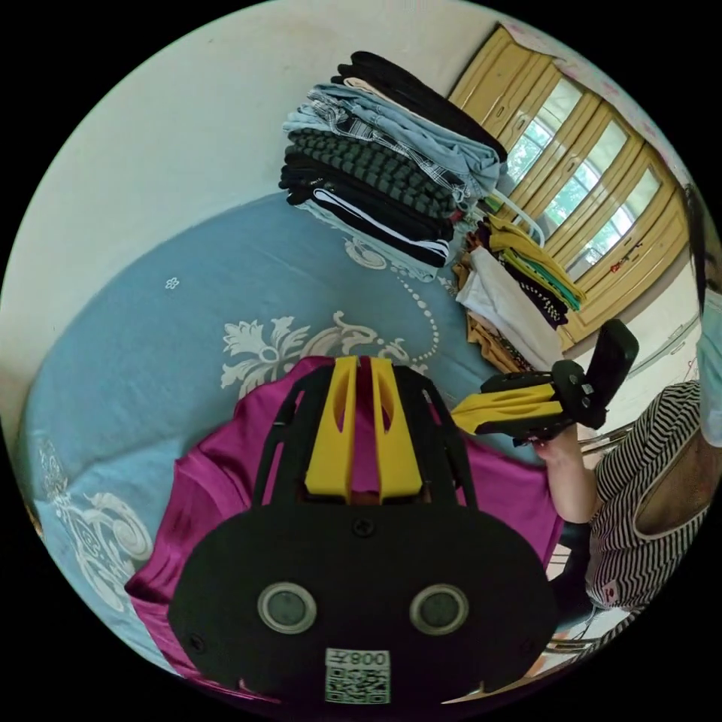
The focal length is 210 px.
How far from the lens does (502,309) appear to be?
375 millimetres

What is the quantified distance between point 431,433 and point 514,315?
0.469m

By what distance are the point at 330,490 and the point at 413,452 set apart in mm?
32

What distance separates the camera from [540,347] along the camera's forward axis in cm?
41.9

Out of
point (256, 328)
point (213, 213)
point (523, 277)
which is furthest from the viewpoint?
point (523, 277)

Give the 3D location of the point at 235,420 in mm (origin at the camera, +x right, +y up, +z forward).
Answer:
(-142, -58, 204)

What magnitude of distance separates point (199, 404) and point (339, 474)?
0.787 ft

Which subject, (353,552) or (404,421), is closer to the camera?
(353,552)

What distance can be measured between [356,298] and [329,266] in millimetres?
94

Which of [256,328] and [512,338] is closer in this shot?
[256,328]

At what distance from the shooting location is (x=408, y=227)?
408 mm

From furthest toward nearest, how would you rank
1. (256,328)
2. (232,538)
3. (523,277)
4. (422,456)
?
(523,277)
(256,328)
(422,456)
(232,538)

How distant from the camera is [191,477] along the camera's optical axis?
0.501ft

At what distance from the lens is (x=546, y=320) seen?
1.937ft

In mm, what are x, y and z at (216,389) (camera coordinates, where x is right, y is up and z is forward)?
(-181, -27, 224)

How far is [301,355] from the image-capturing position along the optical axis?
283 mm

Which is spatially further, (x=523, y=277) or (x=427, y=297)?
(x=523, y=277)

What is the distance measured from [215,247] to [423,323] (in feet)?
1.448

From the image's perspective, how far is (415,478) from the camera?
64 millimetres

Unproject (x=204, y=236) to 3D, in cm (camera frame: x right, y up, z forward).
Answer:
(-33.2, 27.4, 31.4)

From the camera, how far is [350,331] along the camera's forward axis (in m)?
0.331

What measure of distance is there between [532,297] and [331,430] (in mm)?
839

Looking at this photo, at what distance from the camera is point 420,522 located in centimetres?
4.7
